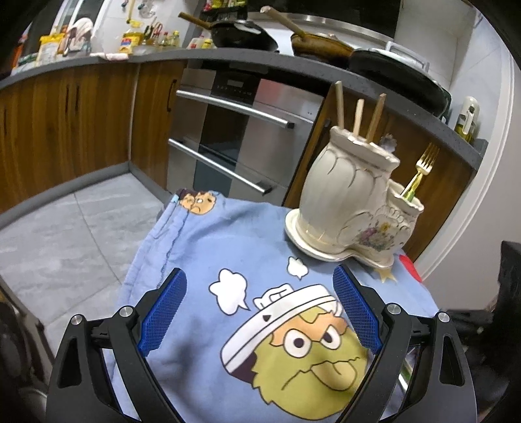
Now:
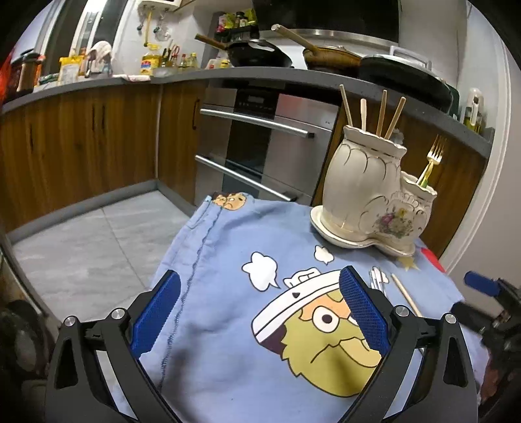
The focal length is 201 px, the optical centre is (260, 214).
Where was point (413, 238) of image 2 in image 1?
[394, 250]
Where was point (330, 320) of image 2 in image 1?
[301, 345]
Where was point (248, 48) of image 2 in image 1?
[233, 29]
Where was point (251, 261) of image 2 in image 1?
[218, 280]
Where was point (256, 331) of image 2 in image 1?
[225, 361]
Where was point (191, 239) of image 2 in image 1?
[154, 253]
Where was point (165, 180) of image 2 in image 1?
[138, 162]
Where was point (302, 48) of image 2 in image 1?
[290, 33]
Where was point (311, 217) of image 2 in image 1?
[286, 223]
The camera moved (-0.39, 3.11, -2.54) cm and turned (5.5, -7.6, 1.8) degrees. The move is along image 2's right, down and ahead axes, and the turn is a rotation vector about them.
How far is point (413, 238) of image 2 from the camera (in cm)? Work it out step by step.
Same point in image 1: (394, 250)
Lens distortion: too large to triangulate
Estimated depth ≈ 21.8 cm
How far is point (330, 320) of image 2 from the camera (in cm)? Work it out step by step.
Same point in image 1: (301, 345)
Lens distortion: too large to triangulate
Estimated depth ≈ 15.5 cm
